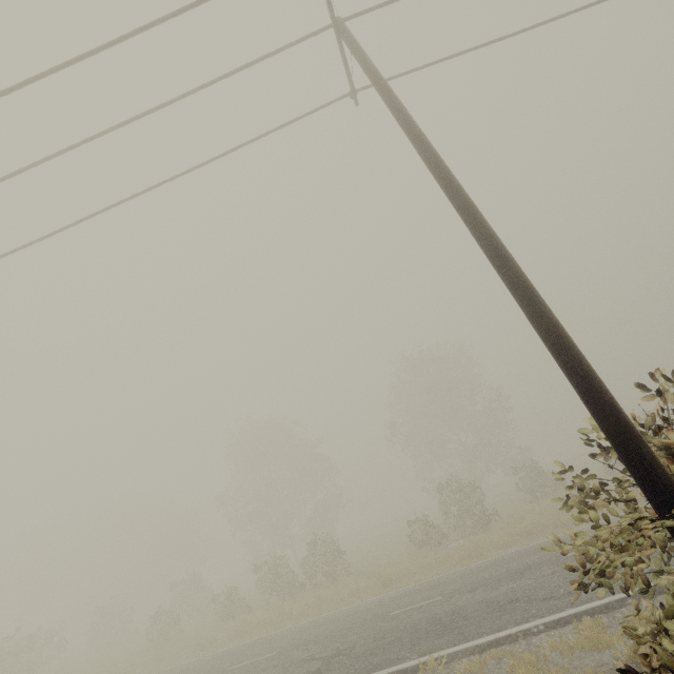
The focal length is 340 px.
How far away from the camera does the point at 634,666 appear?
545 cm

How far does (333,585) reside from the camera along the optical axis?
19.9 meters

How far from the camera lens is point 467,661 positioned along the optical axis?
721cm

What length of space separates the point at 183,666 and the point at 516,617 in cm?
1429

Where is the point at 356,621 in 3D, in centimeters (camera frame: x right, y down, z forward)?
(67, 977, 1156)

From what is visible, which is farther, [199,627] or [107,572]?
[107,572]

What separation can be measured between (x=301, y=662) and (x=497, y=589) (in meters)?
6.09

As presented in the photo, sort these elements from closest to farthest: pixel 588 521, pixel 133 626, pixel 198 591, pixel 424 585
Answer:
pixel 588 521, pixel 424 585, pixel 198 591, pixel 133 626

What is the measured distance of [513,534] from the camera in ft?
57.2

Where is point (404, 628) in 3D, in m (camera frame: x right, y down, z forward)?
(1.93, 8.27, 9.57)

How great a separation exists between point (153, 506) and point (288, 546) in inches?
1225

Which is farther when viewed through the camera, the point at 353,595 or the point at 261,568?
the point at 261,568

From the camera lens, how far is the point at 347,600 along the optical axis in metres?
15.7

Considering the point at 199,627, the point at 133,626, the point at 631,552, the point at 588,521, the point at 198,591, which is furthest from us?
the point at 133,626

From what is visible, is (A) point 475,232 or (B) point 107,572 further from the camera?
(B) point 107,572

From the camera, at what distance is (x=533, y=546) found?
529 inches

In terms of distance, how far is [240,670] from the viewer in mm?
10891

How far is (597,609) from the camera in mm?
7277

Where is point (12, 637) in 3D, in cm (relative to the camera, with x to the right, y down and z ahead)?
(-2000, 1851, 2075)

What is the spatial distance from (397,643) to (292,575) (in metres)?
14.2
